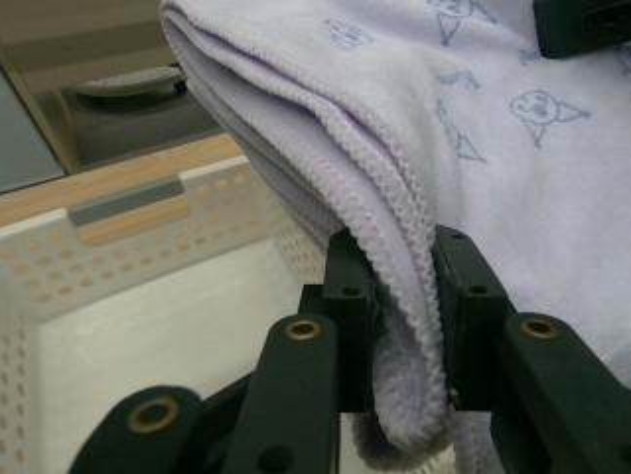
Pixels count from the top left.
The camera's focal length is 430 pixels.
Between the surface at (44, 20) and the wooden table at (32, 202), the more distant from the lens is the surface at (44, 20).
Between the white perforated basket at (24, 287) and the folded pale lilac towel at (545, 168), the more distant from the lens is the white perforated basket.
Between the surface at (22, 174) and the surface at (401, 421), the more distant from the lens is the surface at (22, 174).
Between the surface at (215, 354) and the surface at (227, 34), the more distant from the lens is the surface at (215, 354).
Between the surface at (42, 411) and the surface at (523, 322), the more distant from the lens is the surface at (42, 411).
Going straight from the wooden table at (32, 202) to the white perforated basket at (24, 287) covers 0.170 m.
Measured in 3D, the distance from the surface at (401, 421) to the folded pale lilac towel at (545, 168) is 0.100 m.
